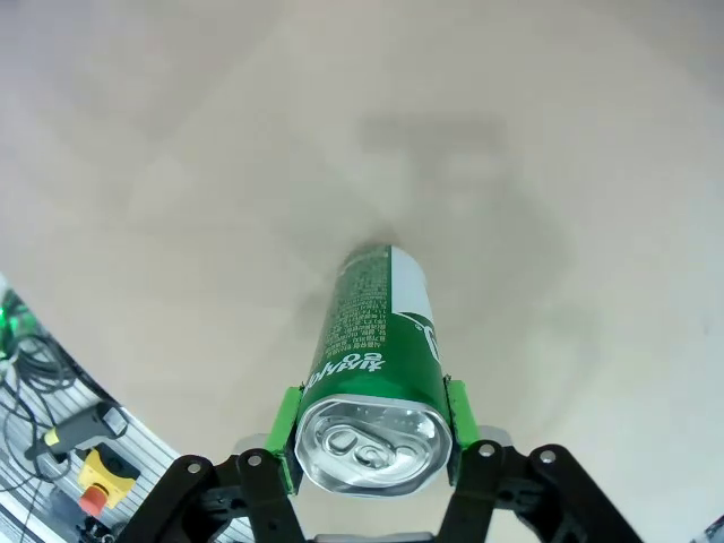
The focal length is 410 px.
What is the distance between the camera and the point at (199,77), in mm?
It's 225 millimetres away.
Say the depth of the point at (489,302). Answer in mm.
263 millimetres, roughly.
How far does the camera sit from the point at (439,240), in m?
Estimated at 0.252 metres.
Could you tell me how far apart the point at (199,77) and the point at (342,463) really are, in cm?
My estimate is 23.3 centimetres.
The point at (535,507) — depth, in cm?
I'd estimate 9.3 centimetres.
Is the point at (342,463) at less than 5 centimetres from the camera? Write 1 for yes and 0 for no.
0
